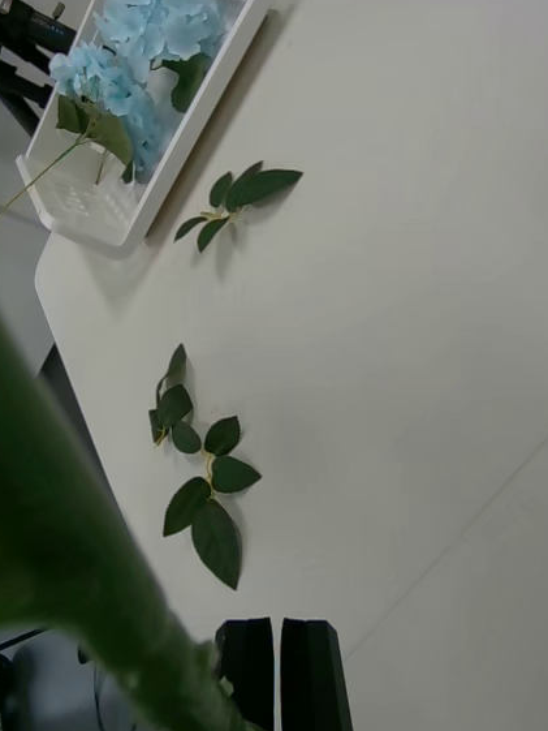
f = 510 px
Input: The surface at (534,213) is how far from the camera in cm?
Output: 31.2
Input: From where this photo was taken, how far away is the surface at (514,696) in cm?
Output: 25.5
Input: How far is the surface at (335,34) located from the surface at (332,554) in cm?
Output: 46.5
